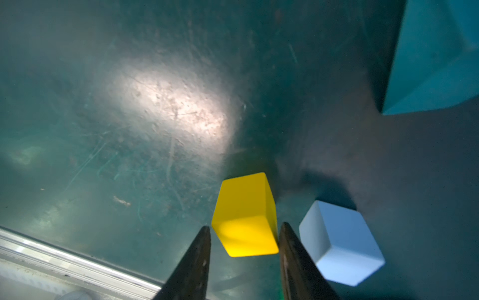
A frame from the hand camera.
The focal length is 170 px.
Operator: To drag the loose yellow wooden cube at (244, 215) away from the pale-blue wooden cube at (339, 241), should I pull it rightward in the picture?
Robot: no
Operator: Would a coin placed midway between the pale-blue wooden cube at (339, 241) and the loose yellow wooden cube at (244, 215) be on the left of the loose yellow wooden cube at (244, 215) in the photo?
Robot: no
